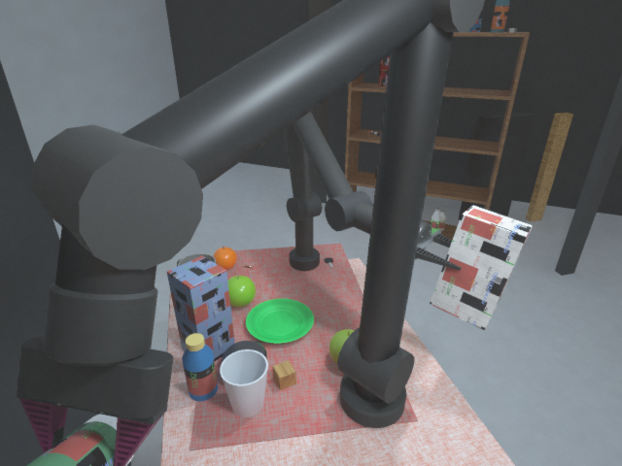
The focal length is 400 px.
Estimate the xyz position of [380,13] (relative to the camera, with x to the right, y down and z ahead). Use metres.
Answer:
(0.064, -0.203, 0.365)

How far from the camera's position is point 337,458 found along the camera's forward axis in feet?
2.012

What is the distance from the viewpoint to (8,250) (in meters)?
0.670

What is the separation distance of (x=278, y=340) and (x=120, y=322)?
0.574 meters

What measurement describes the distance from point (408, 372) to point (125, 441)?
0.475m

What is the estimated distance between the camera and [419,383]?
29.21 inches

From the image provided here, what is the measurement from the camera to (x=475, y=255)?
602mm

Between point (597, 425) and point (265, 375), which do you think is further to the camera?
point (597, 425)

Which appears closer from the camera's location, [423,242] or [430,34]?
[430,34]

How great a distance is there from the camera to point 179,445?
633 mm

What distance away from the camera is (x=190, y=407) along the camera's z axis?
0.696 m

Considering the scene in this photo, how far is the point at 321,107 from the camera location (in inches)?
108.30

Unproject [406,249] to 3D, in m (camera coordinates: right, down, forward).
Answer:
(0.130, 0.023, 0.537)

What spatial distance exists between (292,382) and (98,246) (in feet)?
1.825

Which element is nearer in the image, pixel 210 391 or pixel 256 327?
pixel 210 391

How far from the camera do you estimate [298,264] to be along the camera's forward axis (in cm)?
106.8

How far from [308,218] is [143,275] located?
747 millimetres
